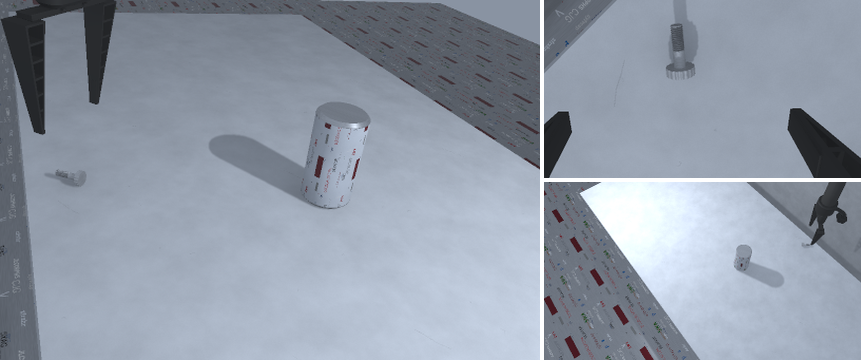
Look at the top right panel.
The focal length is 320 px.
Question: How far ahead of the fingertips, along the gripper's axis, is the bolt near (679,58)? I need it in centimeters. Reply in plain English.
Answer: In the pointing direction, the distance still to close between the jaws and the bolt near (679,58) is 7.6 centimeters.

